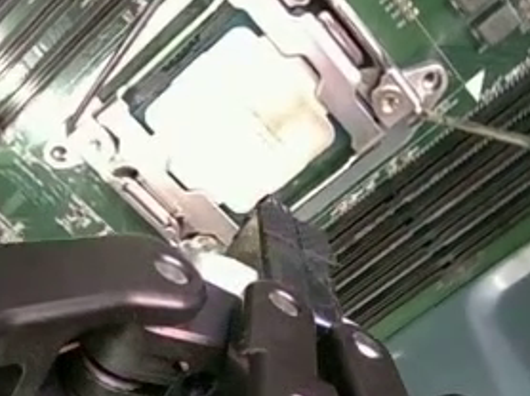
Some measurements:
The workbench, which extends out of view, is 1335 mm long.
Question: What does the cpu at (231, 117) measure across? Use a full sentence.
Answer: To grasp the cpu at (231, 117), the gripper must open about 1.9 in.

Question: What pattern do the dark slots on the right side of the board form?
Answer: Parallel stripes

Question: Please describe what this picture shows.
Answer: A black robotic gripper is positioned over a computer motherboard, with its tip close to a processor seated in a metal socket frame.

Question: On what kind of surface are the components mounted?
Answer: A green circuit board

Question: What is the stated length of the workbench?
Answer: 1335 mm

